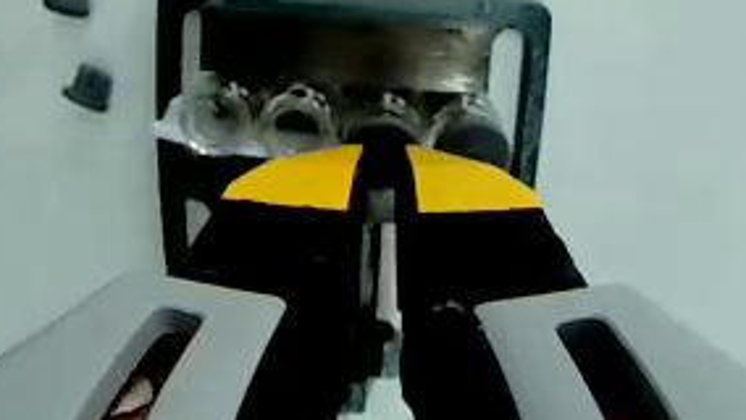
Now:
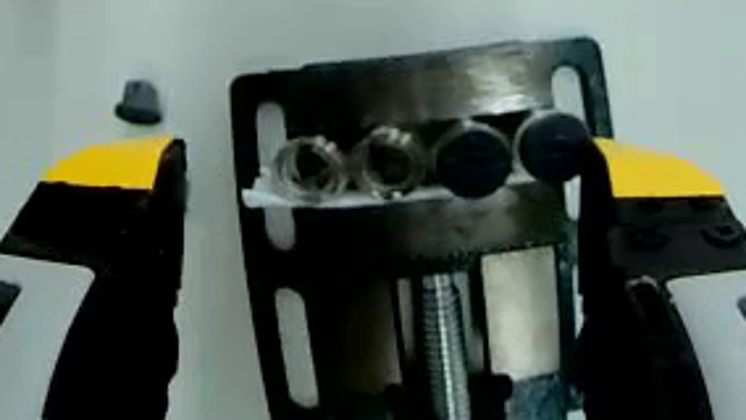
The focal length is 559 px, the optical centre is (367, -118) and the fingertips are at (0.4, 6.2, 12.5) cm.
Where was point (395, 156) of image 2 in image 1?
[305, 123]
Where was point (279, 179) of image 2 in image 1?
[191, 117]
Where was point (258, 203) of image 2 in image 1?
[167, 136]
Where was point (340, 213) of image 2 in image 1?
[243, 160]
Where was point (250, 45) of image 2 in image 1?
out of view
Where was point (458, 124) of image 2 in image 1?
[376, 99]
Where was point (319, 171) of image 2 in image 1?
[228, 118]
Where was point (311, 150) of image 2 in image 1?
[221, 101]
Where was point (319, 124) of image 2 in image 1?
[237, 64]
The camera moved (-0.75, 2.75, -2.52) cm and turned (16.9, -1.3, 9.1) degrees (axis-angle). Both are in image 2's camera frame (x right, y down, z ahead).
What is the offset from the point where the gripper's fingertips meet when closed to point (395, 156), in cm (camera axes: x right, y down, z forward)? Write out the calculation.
Same point in image 1: (305, 123)
Lens distortion: significant, but it mostly cancels in the depth
With the camera's turn undone = (305, 123) rotated by (-16.9, 1.3, -9.1) degrees = (368, 361)
Parallax in y = 361 - 156 = 205 px
Pixels from centre = 361 - (-118) = 479 px
Depth = (focal length * move down - pixels from centre * move ahead) / parallax = (559 * 2.75 - 479 * (-2.52)) / 205 = (1537.25 - (-1207.08)) / 205 = 2744.33 / 205 = 13.4 cm
Right of the camera: about 0.7 cm
Down from the camera: about 7.2 cm
From the fingertips = (right, down, depth) - fingertips = (0.7, 7.2, 13.4) - (0.4, 6.2, 12.5) = (0.3, 1.0, 0.9) cm
Would the fingertips close on that exact spot? maybe
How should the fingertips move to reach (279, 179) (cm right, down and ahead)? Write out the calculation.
Same point in image 1: (191, 117)
Lens distortion: significant, but it mostly cancels in the depth
With the camera's turn undone = (191, 117) rotated by (-16.9, 1.3, -9.1) degrees = (232, 375)
Parallax in y = 375 - 179 = 196 px
Pixels from centre = 375 - (-118) = 493 px
Depth = (focal length * move down - pixels from centre * move ahead) / parallax = (559 * 2.75 - 493 * (-2.52)) / 196 = (1537.25 - (-1242.36)) / 196 = 2779.61 / 196 = 14.2 cm
Right of the camera: about -2.5 cm
Down from the camera: about 8.5 cm
From the fingertips = (right, down, depth) - fingertips = (-2.5, 8.5, 14.2) - (0.4, 6.2, 12.5) = (-2.9, 2.3, 1.7) cm
Would the fingertips close on that exact spot? no
